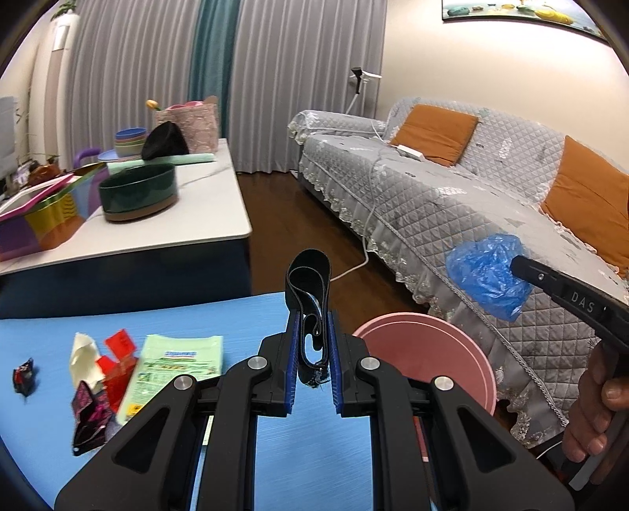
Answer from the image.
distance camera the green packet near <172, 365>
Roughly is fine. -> 7 inches
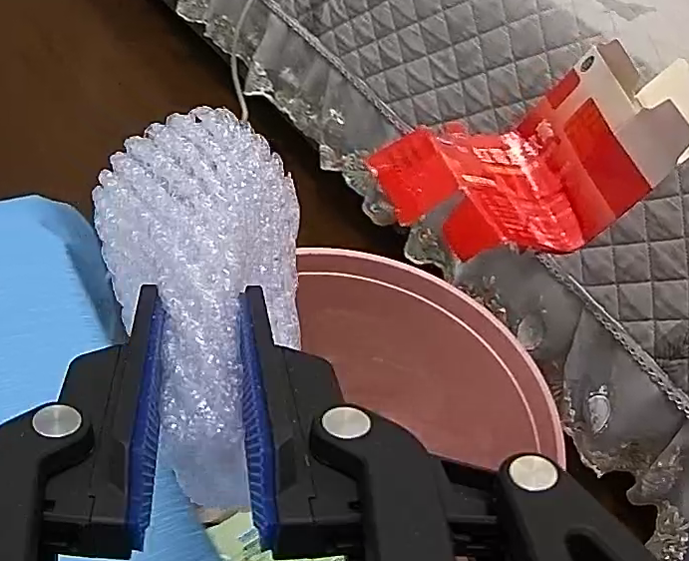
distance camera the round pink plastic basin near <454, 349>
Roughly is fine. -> 16 inches
